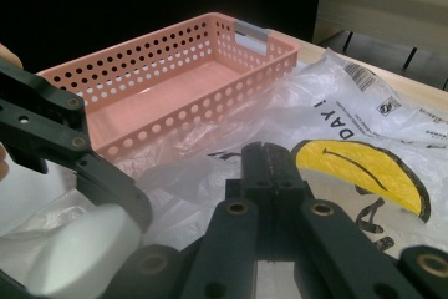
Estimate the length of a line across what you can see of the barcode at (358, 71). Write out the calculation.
True span ≈ 3.3 cm
Opposite edges: (351, 63), (370, 85)
Span in pixels = √((370 − 351)² + (85 − 63)²) = 29 px
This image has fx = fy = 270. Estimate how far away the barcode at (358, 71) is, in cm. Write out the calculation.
Distance from the camera = focal length × true span / span in pixels = 270 × 3.3 / 29 = 30.7 cm
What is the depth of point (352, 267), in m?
0.05
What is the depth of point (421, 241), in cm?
21.4
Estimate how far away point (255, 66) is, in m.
0.42
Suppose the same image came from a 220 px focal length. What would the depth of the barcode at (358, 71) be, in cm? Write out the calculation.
Distance from the camera = focal length × true span / span in pixels = 220 × 3.3 / 29 = 25.0 cm
